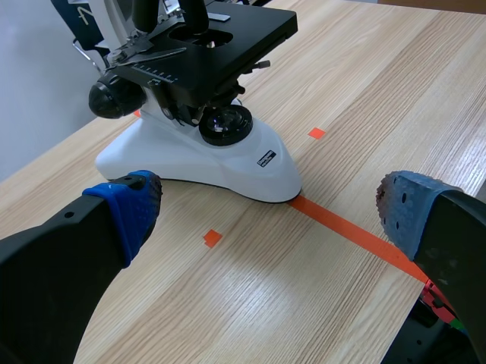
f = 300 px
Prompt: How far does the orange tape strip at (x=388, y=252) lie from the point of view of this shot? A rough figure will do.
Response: 31 cm

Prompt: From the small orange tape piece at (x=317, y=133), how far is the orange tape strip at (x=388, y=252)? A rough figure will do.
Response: 20 cm

